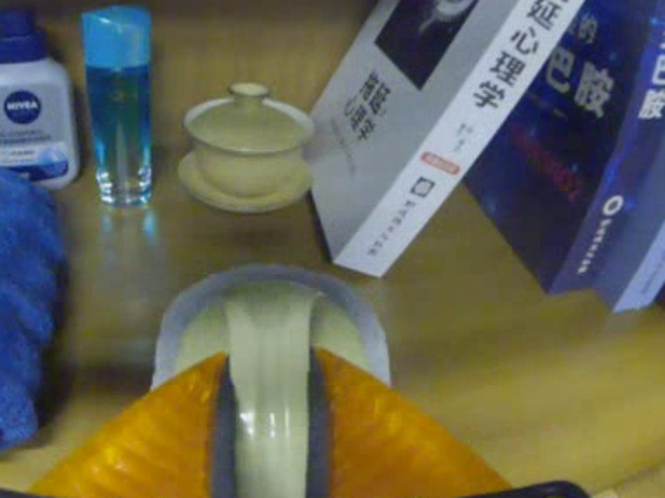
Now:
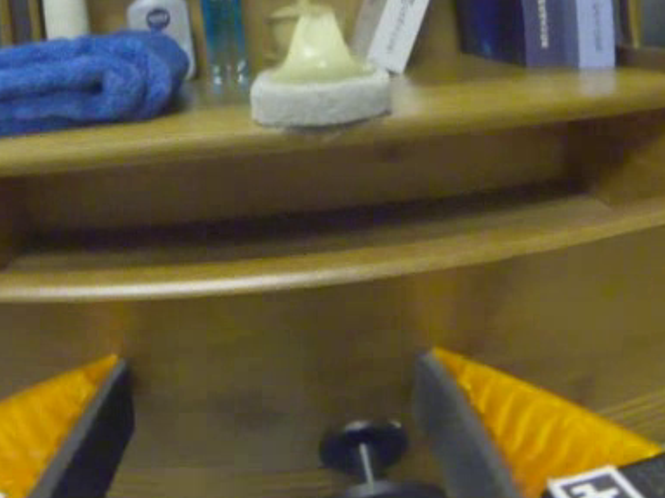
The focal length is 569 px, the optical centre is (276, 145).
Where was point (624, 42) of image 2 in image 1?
out of view
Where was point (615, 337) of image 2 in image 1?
out of view
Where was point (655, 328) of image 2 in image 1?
out of view
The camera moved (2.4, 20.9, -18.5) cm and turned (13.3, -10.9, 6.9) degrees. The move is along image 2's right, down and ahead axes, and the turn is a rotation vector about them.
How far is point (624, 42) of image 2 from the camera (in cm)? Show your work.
Match in image 1: out of view, so can't triangulate
Depth ≈ 37.9 cm
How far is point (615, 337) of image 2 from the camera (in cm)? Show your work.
Match in image 1: out of view, so can't triangulate
Depth ≈ 14.5 cm
